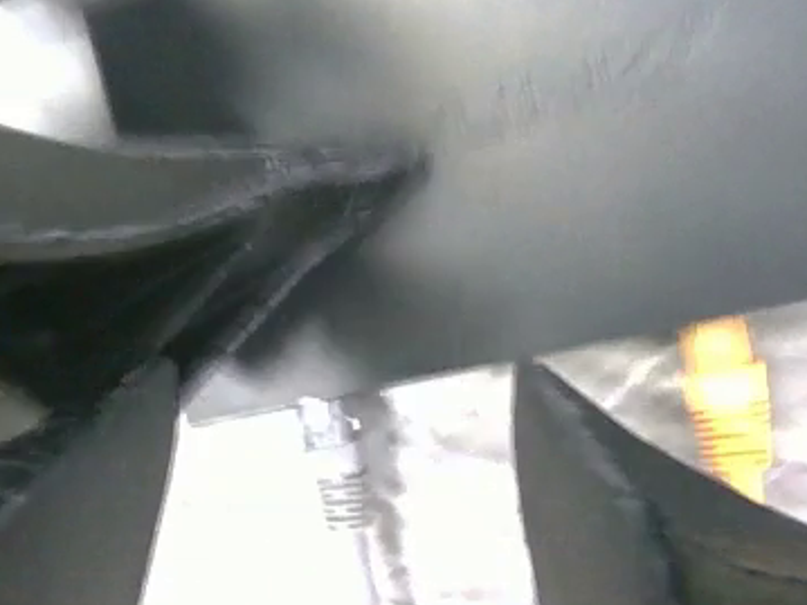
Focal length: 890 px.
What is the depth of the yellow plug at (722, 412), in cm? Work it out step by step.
True size: about 1.7 cm
Edge pixels: (690, 415), (768, 408)
Apparent size = sqrt((768 - 690)^2 + (415 - 408)^2) = 78 px
Distance from the camera = focal length * true size / apparent size = 890 * 1.7 / 78 = 19.4 cm
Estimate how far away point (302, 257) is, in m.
0.17
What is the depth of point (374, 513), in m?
0.23
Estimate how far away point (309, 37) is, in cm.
19.3
